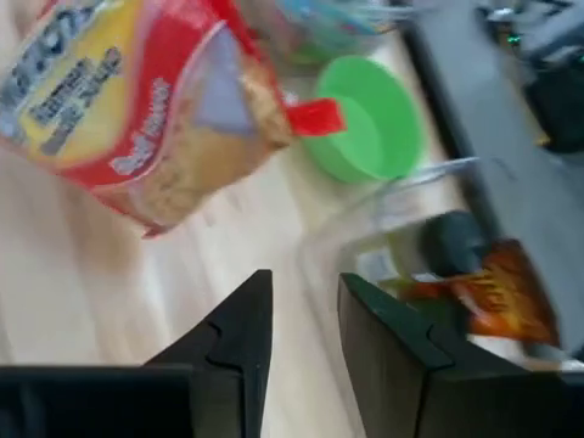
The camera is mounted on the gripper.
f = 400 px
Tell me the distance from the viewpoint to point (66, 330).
Roughly 22.7 centimeters.

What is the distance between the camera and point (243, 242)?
Roughly 30.5 centimeters.

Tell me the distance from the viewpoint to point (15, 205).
Roughly 22.9 centimeters.

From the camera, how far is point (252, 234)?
Roughly 31.1 centimeters.

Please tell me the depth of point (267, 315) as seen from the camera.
Roughly 8.6 centimeters.

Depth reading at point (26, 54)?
Roughly 12.9 centimeters.

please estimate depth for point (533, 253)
Roughly 218.0 centimeters.

